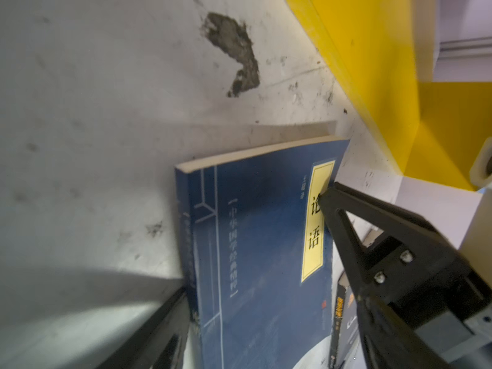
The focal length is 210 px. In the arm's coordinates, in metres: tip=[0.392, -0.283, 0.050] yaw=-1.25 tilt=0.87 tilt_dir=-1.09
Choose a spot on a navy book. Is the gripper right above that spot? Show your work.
Navy book: at (255, 237)
Spot straight below the gripper: (241, 276)
Offset right in the image ≈ 0.012 m
Offset up in the image ≈ 0.016 m
Image right, in the arm's axes = (cos(yaw), sin(yaw)) = (cos(-1.25), sin(-1.25)) = (0.315, -0.949)
Image up, in the arm's axes = (-sin(yaw), cos(yaw)) = (0.949, 0.315)
Move = offset right * image right + offset up * image up = 0.012 * (0.315, -0.949) + 0.016 * (0.949, 0.315) = (0.019, -0.006) m
New position = tip + move = (0.392, -0.283) + (0.019, -0.006) = (0.411, -0.289) m
Length of the move = sqrt(0.019^2 + (-0.006)^2) = 0.01992 m
Lined up (within 0.02 m)? 0.01992 < 0.02, so yes
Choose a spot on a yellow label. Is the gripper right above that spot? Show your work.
Yellow label: at (323, 169)
Spot straight below the gripper: (241, 276)
Offset right in the image ≈ 0.076 m
Offset up in the image ≈ 0.037 m
Image right, in the arm's axes = (cos(yaw), sin(yaw)) = (cos(-1.25), sin(-1.25)) = (0.315, -0.949)
Image up, in the arm's axes = (-sin(yaw), cos(yaw)) = (0.949, 0.315)
Move = offset right * image right + offset up * image up = 0.076 * (0.315, -0.949) + 0.037 * (0.949, 0.315) = (0.059, -0.060) m
New position = tip + move = (0.392, -0.283) + (0.059, -0.060) = (0.451, -0.343) m
Length of the move = sqrt(0.059^2 + (-0.060)^2) = 0.084 m
Lined up (within 0.02 m)? 0.084 >= 0.02, so no
